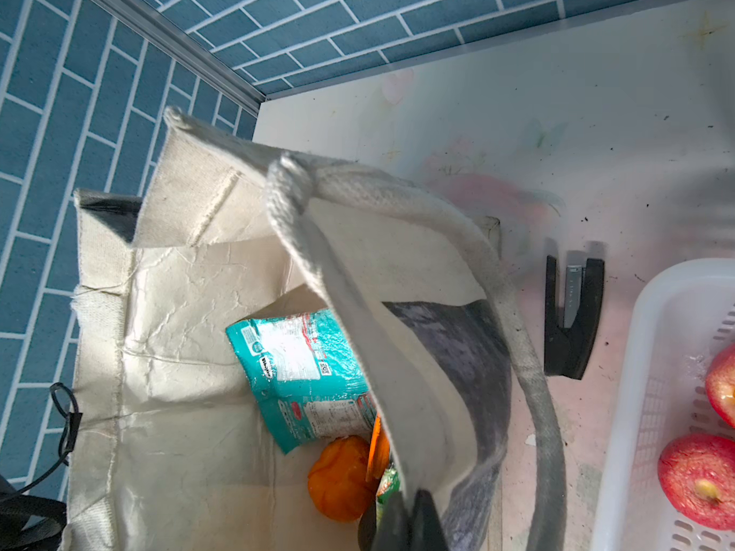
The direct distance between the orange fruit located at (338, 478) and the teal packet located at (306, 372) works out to 0.087 metres.
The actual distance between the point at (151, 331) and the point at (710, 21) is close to 0.531 metres.
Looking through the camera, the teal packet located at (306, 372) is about 0.302 metres away.
